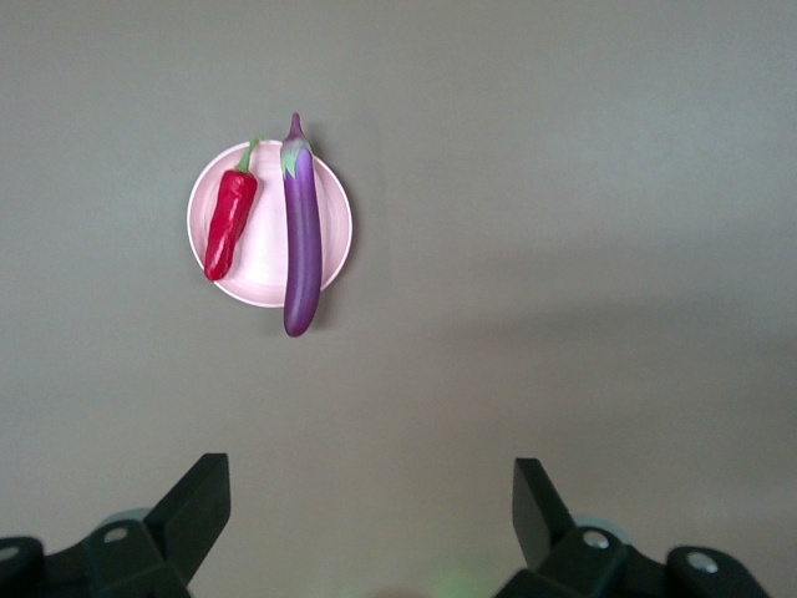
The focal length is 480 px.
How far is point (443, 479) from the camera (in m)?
0.668
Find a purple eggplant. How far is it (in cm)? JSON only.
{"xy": [305, 261], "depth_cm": 54.4}
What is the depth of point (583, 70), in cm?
58.1
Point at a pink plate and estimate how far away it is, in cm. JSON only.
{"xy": [255, 280], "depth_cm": 60.7}
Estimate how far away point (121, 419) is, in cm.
64.1
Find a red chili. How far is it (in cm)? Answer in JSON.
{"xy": [239, 183], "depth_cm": 55.2}
